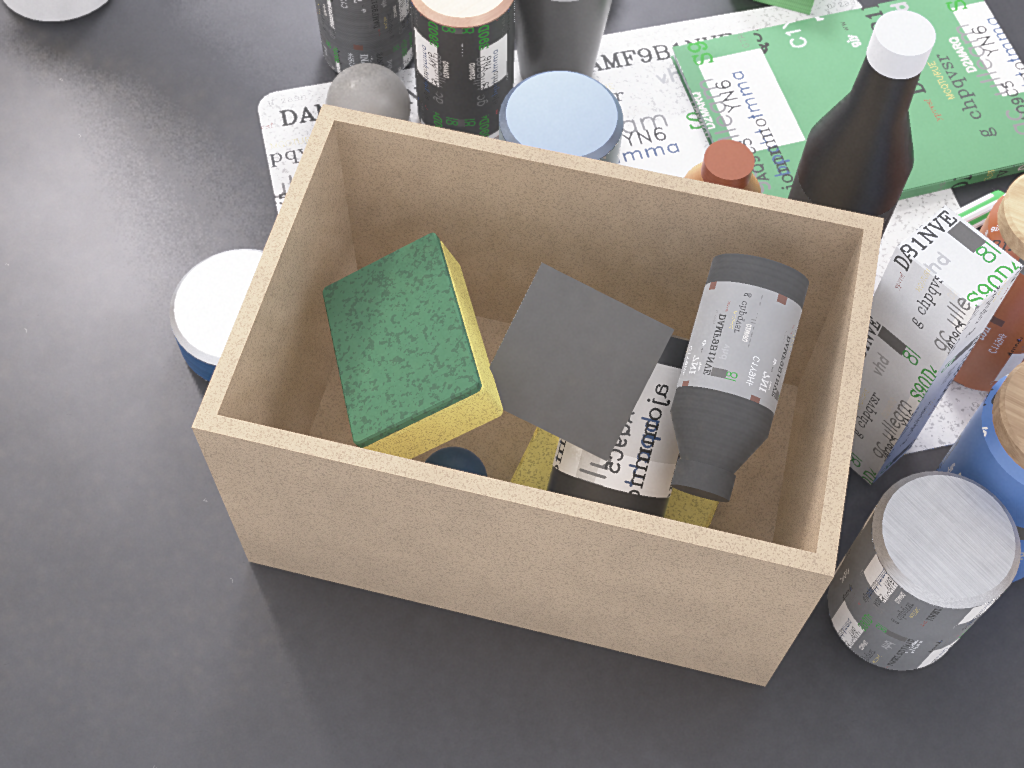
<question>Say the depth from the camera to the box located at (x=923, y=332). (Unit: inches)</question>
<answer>26.5 inches</answer>
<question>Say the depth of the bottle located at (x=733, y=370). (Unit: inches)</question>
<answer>25.9 inches</answer>
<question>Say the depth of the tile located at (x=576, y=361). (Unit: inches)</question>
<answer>27.1 inches</answer>
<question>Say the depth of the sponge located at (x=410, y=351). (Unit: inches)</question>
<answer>26.7 inches</answer>
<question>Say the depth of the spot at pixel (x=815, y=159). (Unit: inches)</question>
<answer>29.3 inches</answer>
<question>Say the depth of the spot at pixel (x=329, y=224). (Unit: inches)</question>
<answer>29.7 inches</answer>
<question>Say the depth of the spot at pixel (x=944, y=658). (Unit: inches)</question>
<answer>29.8 inches</answer>
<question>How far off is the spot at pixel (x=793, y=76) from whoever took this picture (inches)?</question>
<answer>37.2 inches</answer>
